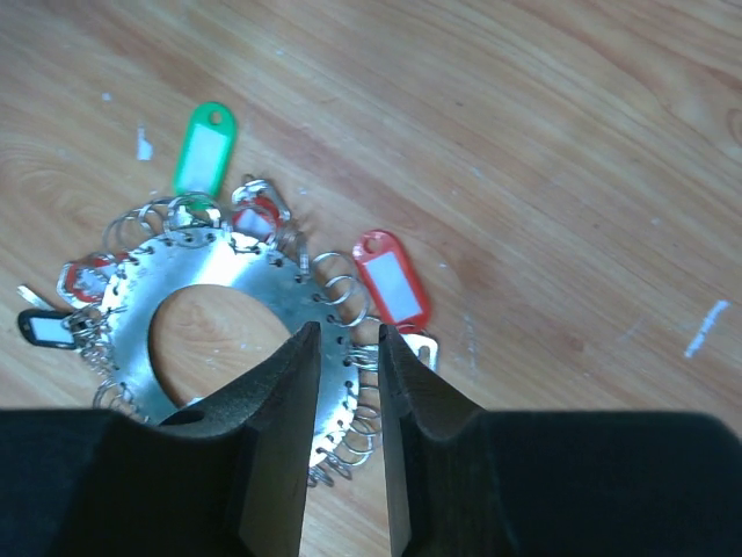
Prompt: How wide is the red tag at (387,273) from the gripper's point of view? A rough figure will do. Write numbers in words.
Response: Twenty-one millimetres.

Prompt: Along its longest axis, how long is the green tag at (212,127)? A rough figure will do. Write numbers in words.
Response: Forty-one millimetres.

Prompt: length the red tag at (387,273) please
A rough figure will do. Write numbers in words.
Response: Forty-nine millimetres.

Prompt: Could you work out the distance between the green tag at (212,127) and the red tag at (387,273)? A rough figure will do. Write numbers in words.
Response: One hundred one millimetres.

